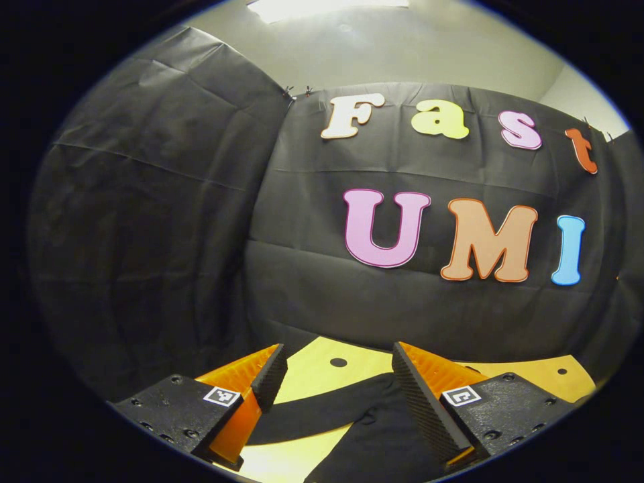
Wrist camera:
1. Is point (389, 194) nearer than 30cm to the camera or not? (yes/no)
No.
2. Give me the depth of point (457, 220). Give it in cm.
55.6
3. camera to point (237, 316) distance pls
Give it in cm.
81.8
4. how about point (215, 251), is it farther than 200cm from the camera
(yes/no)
No.
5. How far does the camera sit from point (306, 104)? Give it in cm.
105.7
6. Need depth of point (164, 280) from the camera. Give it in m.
0.496
